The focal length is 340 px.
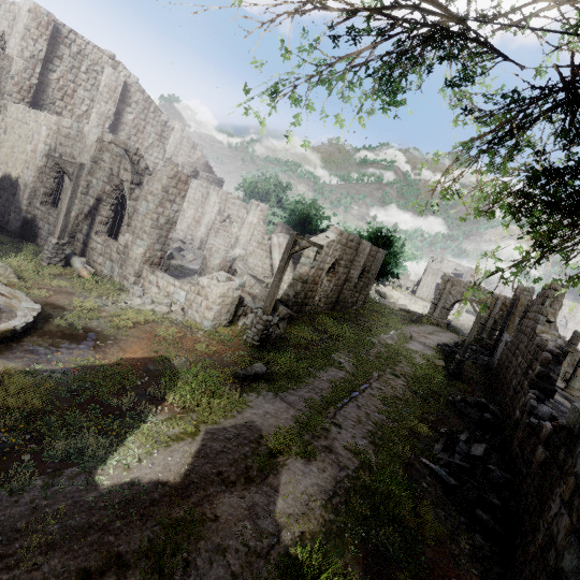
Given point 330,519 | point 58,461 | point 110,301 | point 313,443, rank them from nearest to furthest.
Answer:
point 58,461, point 330,519, point 313,443, point 110,301

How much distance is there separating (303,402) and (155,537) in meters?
5.85

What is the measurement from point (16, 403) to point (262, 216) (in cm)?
2485

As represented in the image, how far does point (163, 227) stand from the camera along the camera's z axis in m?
15.9

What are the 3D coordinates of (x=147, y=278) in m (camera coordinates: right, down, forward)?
(-6.34, -0.53, 15.81)

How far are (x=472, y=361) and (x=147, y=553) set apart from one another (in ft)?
85.9

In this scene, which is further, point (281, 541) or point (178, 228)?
point (178, 228)

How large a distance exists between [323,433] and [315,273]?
12.3 m

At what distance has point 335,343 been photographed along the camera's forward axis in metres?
17.5

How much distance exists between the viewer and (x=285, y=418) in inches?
370

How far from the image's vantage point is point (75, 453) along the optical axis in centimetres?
627

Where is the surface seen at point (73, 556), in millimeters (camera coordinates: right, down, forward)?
(-2782, 3441, 4741)

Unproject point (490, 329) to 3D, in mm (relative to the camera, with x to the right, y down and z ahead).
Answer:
(22502, 4366, 37465)

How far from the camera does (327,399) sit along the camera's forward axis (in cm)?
1136

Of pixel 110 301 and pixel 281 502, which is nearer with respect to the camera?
pixel 281 502

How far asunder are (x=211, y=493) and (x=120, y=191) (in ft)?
50.9

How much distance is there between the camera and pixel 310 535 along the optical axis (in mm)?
6140

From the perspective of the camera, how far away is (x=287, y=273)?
28.8 meters

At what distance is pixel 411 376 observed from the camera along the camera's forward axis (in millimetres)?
16606

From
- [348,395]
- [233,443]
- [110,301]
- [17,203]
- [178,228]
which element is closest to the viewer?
[233,443]

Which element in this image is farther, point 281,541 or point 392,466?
point 392,466

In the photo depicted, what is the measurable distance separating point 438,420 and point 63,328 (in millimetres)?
13154

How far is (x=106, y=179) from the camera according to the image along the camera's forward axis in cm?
1732
